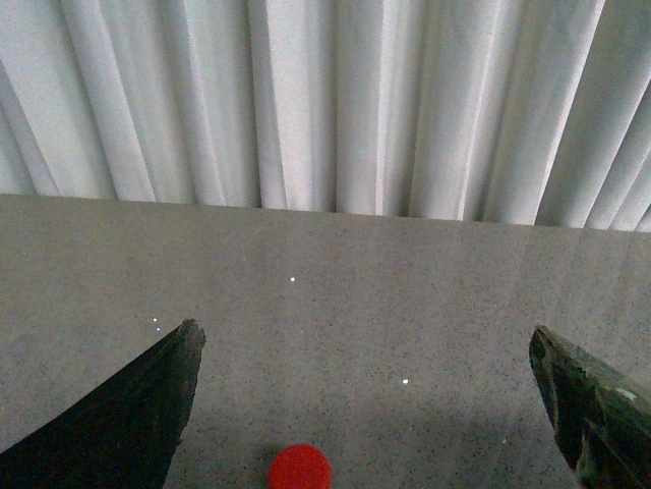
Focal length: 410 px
deeper object, the spot at column 231, row 377 vs the spot at column 167, row 165: The spot at column 167, row 165.
depth to the spot at column 485, row 21: 0.515 meters.
depth of the spot at column 135, row 320: 0.461 meters.
depth reading for the spot at column 57, row 57: 0.614 meters.
the spot at column 572, row 323 z distance from camera: 0.452 meters.
3D distance between the spot at column 572, row 323 and the spot at column 167, row 165: 0.645 meters.
depth at the spot at column 303, row 127: 0.636 meters.
